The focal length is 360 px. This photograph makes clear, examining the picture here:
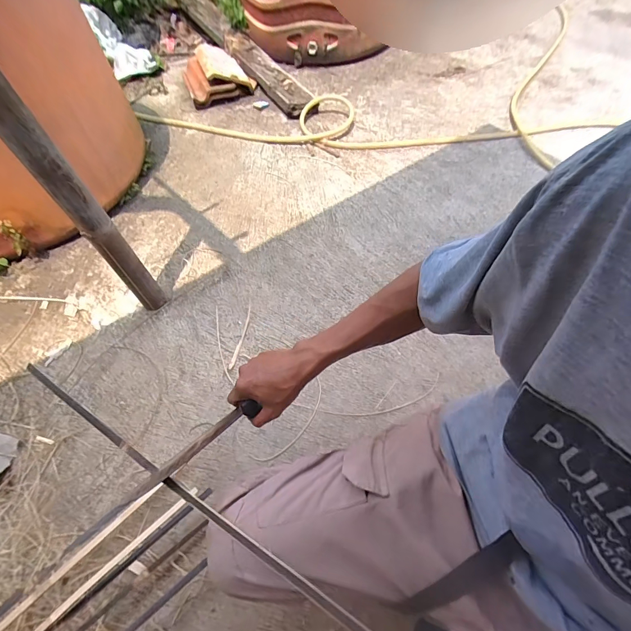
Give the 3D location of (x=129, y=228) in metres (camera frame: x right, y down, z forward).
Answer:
(-0.564, -0.263, 1.083)

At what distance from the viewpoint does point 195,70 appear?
4.577 ft

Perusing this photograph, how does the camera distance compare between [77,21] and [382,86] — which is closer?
[77,21]

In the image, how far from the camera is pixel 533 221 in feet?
0.770

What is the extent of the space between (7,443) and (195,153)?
1009 millimetres

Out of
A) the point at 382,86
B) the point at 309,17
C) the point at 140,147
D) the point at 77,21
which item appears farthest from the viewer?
the point at 382,86

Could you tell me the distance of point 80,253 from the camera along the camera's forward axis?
40.37 inches

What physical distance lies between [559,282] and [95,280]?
106.7cm

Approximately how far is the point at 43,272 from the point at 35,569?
2.347 feet

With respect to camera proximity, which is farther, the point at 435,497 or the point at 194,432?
the point at 194,432

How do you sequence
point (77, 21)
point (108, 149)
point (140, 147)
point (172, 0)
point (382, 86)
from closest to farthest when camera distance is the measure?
point (77, 21) → point (108, 149) → point (140, 147) → point (382, 86) → point (172, 0)

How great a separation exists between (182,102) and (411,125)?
908 millimetres

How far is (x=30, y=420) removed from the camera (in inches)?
30.21

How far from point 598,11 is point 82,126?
236.2 centimetres

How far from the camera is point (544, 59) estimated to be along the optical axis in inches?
60.06

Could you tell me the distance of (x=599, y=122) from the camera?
1274mm

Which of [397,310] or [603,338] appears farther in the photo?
[397,310]

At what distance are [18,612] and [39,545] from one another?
0.345 ft

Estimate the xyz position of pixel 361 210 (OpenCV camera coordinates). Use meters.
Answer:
(0.143, -0.328, 1.118)

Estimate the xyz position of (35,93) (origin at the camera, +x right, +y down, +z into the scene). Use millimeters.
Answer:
(-634, -503, 811)

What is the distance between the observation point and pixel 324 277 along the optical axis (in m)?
0.980

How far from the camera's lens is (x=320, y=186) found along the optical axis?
1184mm

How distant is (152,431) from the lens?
30.07 inches
